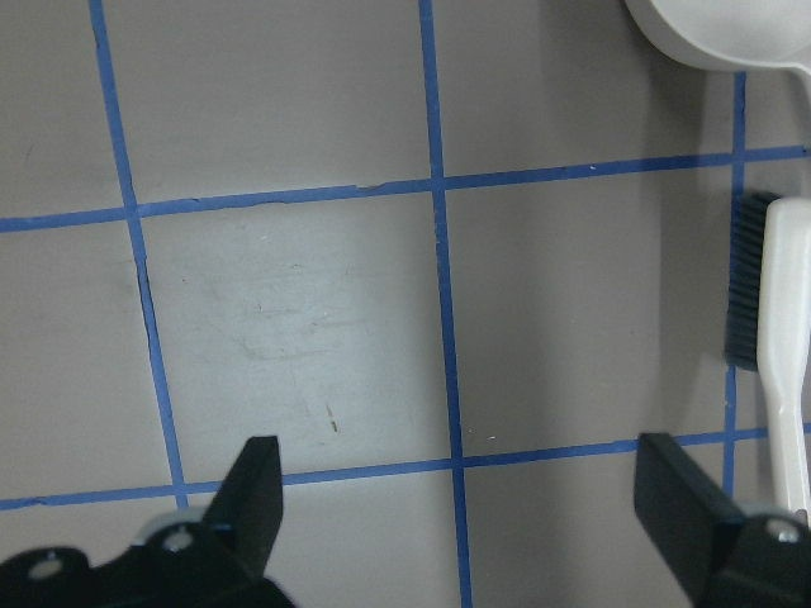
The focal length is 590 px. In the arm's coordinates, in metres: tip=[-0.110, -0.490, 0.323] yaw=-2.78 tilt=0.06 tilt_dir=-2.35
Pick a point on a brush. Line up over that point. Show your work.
Brush: at (769, 272)
Where the gripper would land: (417, 278)
Offset right in the picture ~ 0.259 m
Offset up in the picture ~ 0.005 m
Picture right, in the arm's axes = (cos(yaw), sin(yaw)) = (cos(-2.78), sin(-2.78)) = (-0.935, -0.354)
Picture up, in the arm's axes = (-sin(yaw), cos(yaw)) = (0.354, -0.935)
Move = offset right * picture right + offset up * picture up = 0.259 * (-0.935, -0.354) + 0.005 * (0.354, -0.935) = (-0.240, -0.096) m
Goal = tip + move = (-0.110, -0.490) + (-0.240, -0.096) = (-0.350, -0.586) m
Distance to move = sqrt((-0.240)**2 + (-0.096)**2) = 0.258 m
Lined up already (within 0.02 m)? 0.258 >= 0.02, so no
